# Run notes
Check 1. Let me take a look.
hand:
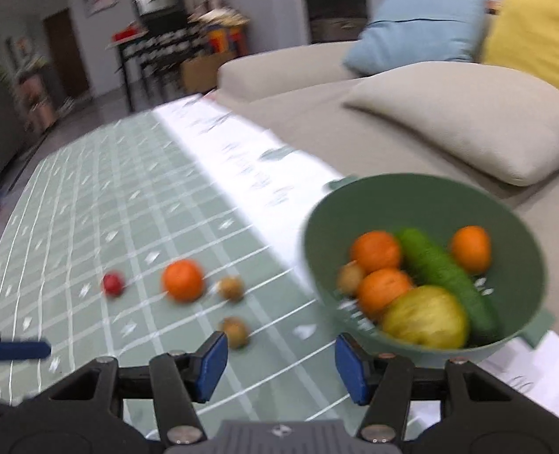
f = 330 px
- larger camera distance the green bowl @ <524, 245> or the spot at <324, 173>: the spot at <324, 173>
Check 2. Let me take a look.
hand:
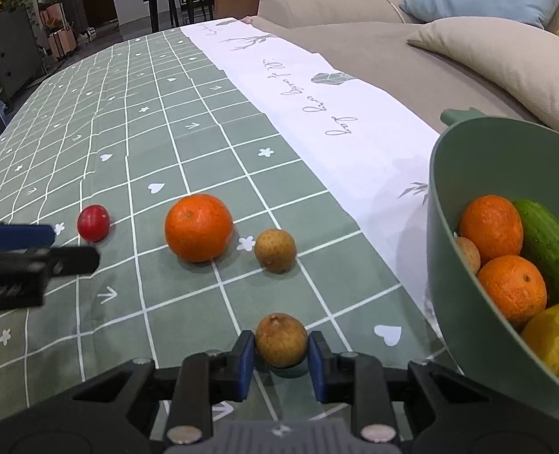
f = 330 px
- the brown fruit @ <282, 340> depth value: 13 centimetres
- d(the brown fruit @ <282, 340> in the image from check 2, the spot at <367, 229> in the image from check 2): 11 centimetres
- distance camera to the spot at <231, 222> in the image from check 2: 20 centimetres
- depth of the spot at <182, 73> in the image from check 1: 237 centimetres
